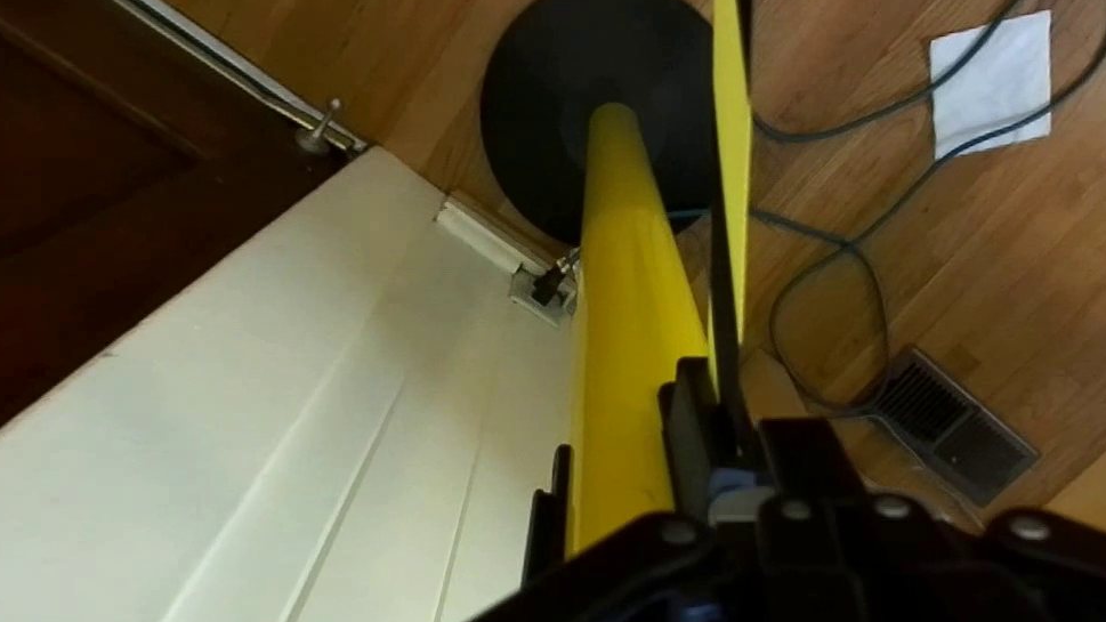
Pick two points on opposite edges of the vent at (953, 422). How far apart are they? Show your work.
Actual span ≈ 13.2 cm
Endpoints: (921, 460), (974, 398)
Apparent span = √((974 - 921)² + (460 - 398)²) = 82 px
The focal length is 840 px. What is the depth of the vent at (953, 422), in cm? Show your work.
Distance = focal length × actual span / apparent span = 840 × 13.2 / 82 = 135.2 cm
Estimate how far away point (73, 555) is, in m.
0.398
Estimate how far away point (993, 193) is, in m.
1.235
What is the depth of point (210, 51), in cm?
108.8
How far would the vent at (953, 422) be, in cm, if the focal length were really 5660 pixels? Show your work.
Distance = focal length × actual span / apparent span = 5660 × 13.2 / 82 = 911.1 cm
